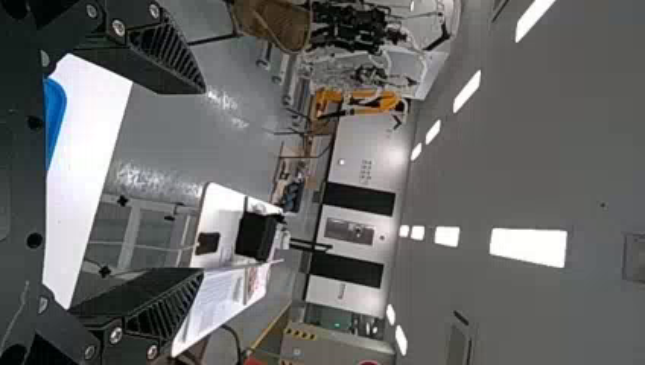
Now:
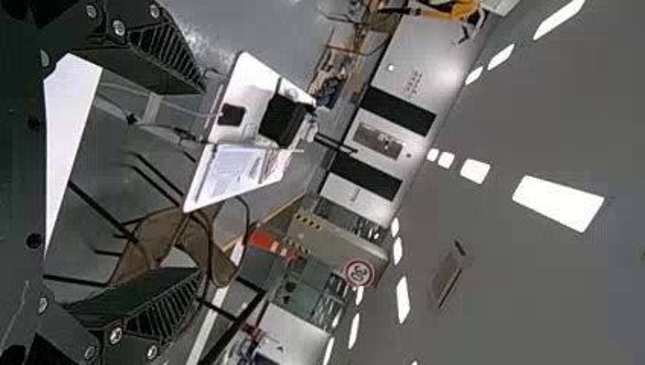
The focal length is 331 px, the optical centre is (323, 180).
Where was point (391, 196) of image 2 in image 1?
[378, 283]
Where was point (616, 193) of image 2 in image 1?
[574, 224]
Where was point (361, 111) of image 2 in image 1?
[325, 207]
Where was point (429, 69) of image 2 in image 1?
[376, 155]
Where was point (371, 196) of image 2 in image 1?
[358, 288]
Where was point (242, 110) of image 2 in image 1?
[216, 235]
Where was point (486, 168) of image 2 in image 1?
[456, 230]
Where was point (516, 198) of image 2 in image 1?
[493, 251]
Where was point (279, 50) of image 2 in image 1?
[237, 172]
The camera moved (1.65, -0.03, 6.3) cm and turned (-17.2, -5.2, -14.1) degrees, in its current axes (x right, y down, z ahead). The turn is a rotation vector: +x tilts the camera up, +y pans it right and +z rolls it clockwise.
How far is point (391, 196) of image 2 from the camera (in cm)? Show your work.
Same point in image 1: (378, 283)
Lens distortion: small
Corrected for the turn = (378, 283) rotated by (17.2, 5.2, 14.1) degrees = (392, 196)
Parallax in x = 392 - 391 = 1 px, too small to triangulate
Depth ≈ 919.3 cm
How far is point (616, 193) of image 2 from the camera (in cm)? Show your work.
Same point in image 1: (574, 224)
Lens distortion: small
Corrected for the turn = (574, 224) rotated by (17.2, 5.2, 14.1) degrees = (611, 192)
Parallax in x = 611 - 616 = -5 px, too small to triangulate
Depth ≈ 206.6 cm
